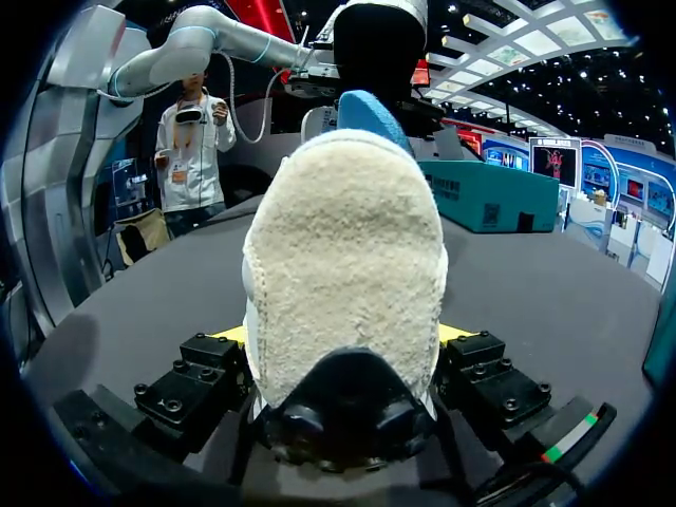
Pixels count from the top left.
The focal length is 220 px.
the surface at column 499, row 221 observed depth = 377 millimeters
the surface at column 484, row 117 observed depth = 4985 millimeters
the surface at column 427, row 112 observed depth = 165 millimeters
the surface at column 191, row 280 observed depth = 224 millimeters
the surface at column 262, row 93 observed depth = 2220 millimeters
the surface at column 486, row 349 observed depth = 63 millimeters
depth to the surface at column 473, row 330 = 147 millimeters
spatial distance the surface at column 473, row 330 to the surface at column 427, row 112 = 189 millimeters
